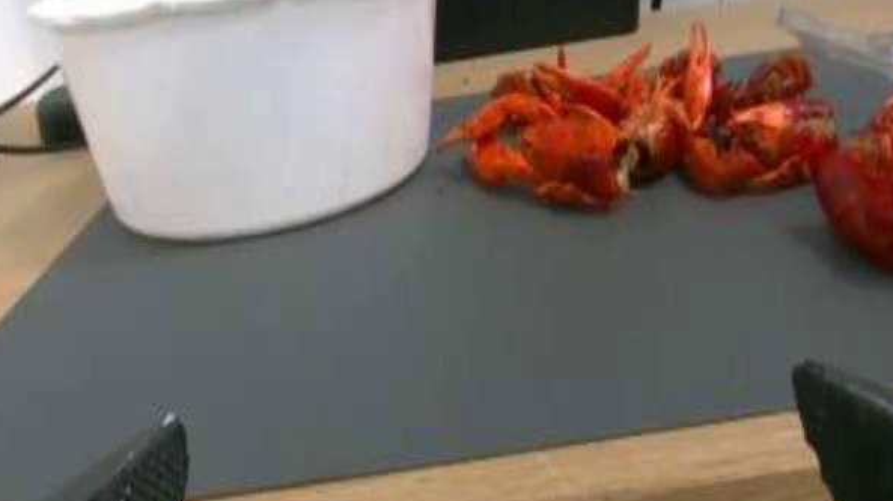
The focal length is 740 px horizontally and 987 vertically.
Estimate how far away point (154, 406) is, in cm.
24.3
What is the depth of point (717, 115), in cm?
37.1
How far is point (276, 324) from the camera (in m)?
0.282
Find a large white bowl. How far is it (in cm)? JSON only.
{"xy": [252, 92], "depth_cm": 32.8}
